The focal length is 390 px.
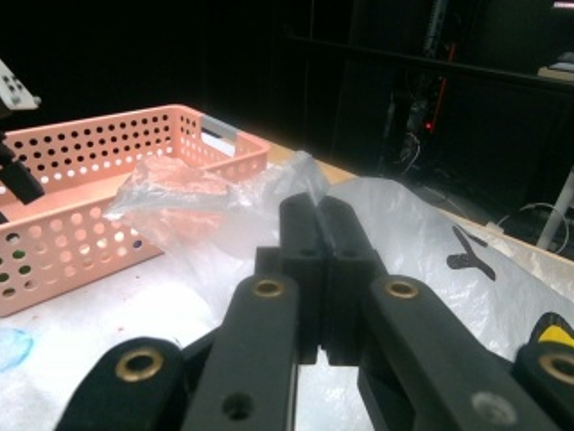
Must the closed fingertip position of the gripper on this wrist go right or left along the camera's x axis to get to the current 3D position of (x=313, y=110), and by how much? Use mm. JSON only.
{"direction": "right", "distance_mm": 96}

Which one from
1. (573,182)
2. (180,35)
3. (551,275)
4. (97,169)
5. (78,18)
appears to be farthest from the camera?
(573,182)

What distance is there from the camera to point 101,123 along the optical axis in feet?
1.569

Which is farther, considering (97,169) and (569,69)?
(569,69)

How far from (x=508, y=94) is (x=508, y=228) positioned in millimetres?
566

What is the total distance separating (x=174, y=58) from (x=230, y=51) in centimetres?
21.4

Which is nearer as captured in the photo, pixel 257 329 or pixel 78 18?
pixel 257 329

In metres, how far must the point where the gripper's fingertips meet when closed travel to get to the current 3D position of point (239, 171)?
0.300

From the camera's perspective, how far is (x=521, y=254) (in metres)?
0.420

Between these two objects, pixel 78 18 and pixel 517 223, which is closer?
pixel 78 18

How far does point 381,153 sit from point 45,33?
132.3cm

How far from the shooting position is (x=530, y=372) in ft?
0.181

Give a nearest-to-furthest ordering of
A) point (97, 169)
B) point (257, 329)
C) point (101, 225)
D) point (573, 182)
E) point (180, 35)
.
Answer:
point (257, 329) < point (101, 225) < point (97, 169) < point (180, 35) < point (573, 182)

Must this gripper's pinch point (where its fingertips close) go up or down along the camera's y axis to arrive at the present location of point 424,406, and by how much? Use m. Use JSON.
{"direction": "down", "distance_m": 0.019}

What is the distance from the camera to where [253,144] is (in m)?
0.426

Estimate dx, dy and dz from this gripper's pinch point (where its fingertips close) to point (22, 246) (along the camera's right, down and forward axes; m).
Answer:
(-0.204, 0.017, 0.173)

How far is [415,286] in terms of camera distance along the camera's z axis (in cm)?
7.3

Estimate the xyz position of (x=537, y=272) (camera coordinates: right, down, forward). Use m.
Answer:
(0.247, 0.056, 0.387)

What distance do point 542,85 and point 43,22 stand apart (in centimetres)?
114.9

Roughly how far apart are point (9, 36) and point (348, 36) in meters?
0.991

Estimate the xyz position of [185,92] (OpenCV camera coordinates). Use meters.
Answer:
(-0.321, -0.388, 1.225)

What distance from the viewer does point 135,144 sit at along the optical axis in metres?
0.519

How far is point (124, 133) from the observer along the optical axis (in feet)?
1.655

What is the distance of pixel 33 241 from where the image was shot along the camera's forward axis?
0.288m

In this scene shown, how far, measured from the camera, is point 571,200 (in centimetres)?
141.8

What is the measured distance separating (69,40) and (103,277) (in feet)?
2.700

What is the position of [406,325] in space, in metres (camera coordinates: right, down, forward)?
(0.019, 0.017, 0.062)
